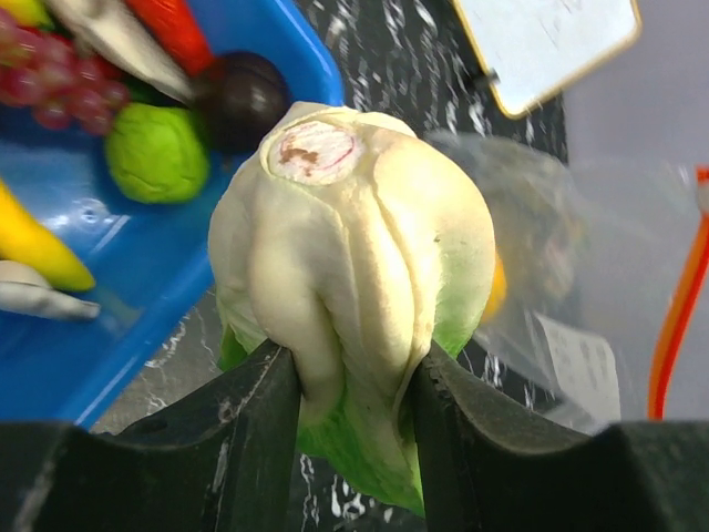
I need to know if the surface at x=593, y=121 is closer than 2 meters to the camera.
yes
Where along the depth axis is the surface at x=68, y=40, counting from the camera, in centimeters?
Around 27.7 centimeters.
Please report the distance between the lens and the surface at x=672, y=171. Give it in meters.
The surface at x=672, y=171 sits about 0.693 meters away.
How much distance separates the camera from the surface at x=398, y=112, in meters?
I'd estimate 0.527 meters.
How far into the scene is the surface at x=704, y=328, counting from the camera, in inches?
Around 26.9 inches.
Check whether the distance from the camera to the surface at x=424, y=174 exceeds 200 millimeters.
no
